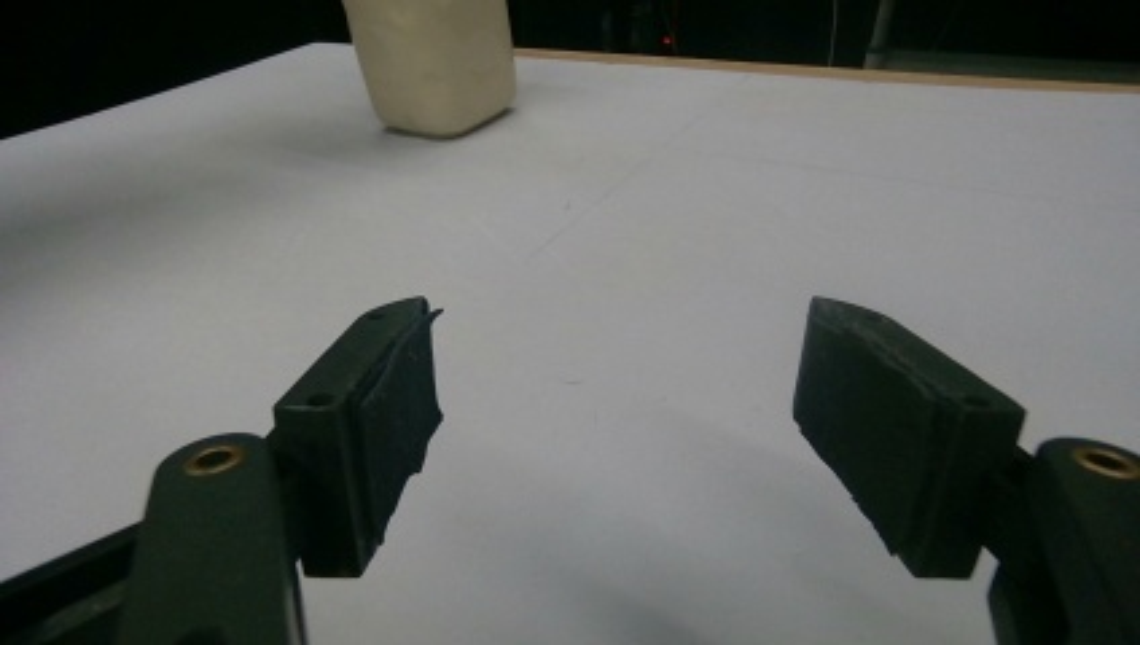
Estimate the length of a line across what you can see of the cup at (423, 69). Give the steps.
True span ≈ 9.7 cm
Endpoints: (361, 69), (514, 69)
Span in pixels = 514 - 361 = 153 px
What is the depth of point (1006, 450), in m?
0.070
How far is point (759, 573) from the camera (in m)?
0.137
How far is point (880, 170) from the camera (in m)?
0.282
